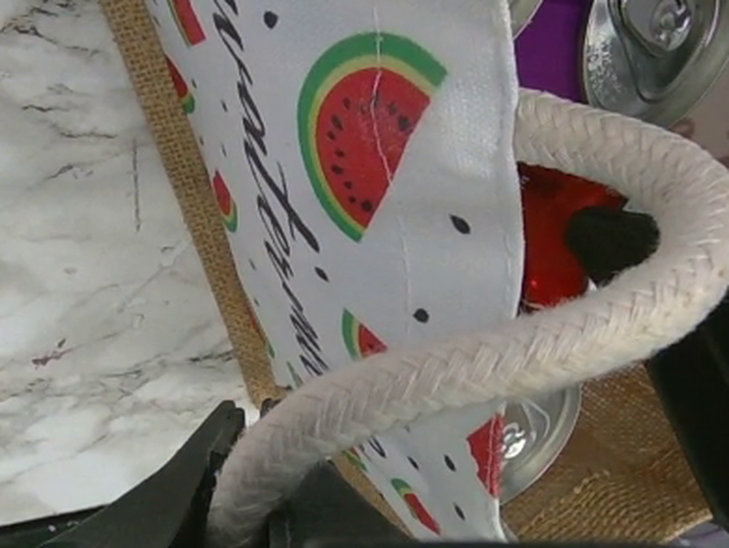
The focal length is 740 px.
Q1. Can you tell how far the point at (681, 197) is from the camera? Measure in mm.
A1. 95mm.

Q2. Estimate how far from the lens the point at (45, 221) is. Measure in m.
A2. 0.231m.

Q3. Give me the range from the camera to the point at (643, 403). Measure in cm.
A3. 26.1cm.

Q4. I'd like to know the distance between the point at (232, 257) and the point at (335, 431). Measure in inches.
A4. 7.5in.

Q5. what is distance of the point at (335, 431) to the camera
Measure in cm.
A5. 8.0cm.

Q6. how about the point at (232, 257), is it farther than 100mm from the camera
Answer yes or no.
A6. Yes.

